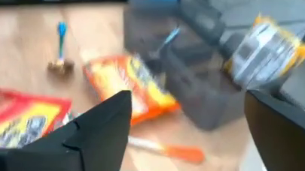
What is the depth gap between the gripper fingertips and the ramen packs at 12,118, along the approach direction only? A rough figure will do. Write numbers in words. Fourteen centimetres.
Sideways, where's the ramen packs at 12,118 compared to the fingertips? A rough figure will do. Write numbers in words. Eighteen centimetres to the left.
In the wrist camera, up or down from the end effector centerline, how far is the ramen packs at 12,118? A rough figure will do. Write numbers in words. Eleven centimetres down.
